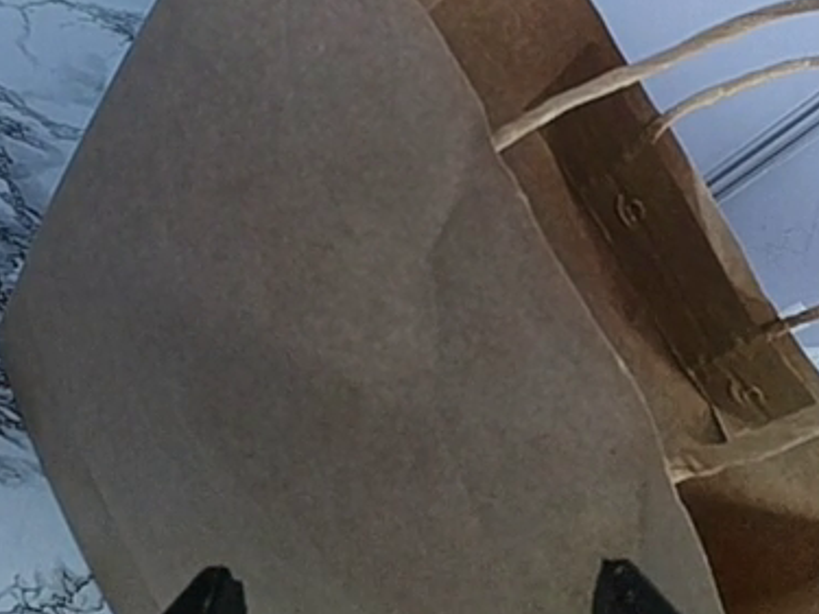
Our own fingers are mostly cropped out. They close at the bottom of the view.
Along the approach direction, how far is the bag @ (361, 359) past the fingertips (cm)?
~7.4 cm

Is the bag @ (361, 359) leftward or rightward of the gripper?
left

